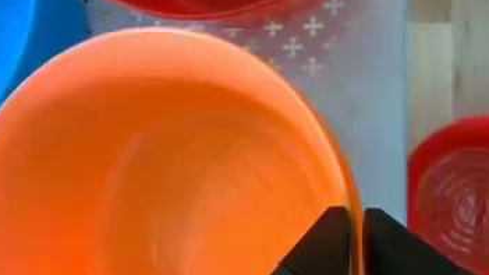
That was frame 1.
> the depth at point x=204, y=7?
about 7.2 inches
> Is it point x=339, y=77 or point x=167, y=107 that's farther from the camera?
point x=339, y=77
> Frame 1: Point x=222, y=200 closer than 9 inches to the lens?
yes
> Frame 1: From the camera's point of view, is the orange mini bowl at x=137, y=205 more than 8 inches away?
no
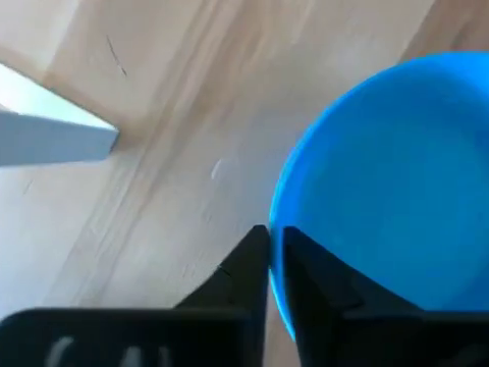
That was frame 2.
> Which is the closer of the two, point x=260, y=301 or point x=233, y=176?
point x=260, y=301
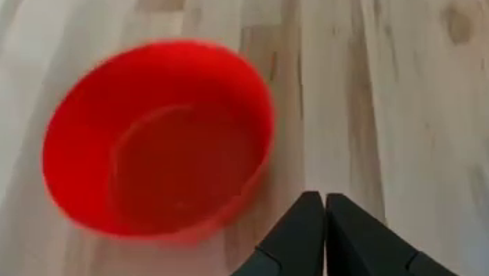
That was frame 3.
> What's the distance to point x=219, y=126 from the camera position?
about 11.1 inches
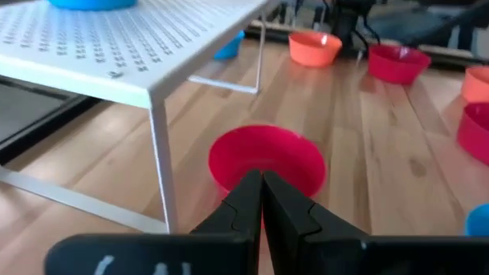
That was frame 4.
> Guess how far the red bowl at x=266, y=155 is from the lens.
about 12.7 inches
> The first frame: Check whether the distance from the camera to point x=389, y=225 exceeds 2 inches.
yes
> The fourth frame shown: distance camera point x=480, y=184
about 12.5 inches
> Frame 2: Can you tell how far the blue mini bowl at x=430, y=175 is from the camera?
about 5.4 inches
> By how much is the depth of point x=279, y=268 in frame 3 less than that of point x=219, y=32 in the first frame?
4.5 inches
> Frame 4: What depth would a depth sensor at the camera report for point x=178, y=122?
about 15.2 inches
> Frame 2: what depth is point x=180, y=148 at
about 6.0 inches
